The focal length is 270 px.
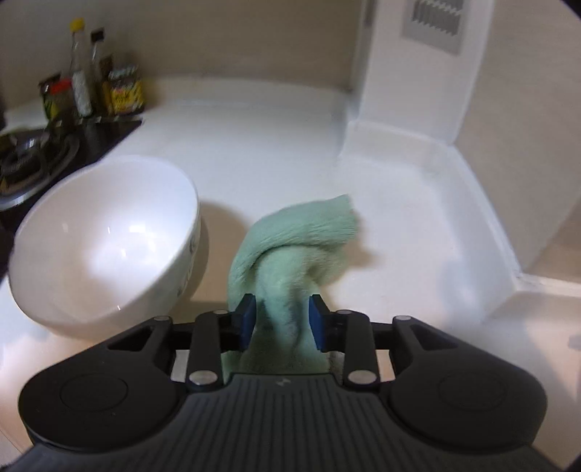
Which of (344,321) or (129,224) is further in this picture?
(129,224)

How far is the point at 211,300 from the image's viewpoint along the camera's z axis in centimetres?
19.5

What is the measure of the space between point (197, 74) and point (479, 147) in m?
0.48

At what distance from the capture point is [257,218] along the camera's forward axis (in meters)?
0.26

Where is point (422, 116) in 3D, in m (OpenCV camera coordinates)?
(0.185, -0.156, 0.297)

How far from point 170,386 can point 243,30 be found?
0.50m

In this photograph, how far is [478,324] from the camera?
18.5 centimetres

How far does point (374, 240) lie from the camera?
0.820ft

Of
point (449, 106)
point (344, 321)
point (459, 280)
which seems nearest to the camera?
point (344, 321)

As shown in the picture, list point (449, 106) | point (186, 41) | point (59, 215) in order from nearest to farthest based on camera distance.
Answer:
point (59, 215)
point (449, 106)
point (186, 41)

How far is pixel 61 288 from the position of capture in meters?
0.16

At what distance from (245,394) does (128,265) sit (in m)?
0.19

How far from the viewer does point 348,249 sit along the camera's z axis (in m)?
0.24

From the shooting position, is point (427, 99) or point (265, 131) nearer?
point (427, 99)

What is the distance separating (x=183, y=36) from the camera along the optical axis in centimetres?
37.4

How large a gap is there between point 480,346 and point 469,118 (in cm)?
27.7

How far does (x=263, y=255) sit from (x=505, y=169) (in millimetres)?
252

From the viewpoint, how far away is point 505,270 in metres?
0.17

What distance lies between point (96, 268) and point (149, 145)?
0.23m

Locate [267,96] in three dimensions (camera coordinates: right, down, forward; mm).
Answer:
(-26, -250, 443)

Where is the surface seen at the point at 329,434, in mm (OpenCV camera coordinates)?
(9, 36, 39)

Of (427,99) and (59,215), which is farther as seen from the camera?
(427,99)

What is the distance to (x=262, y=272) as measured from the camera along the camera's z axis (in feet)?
0.53
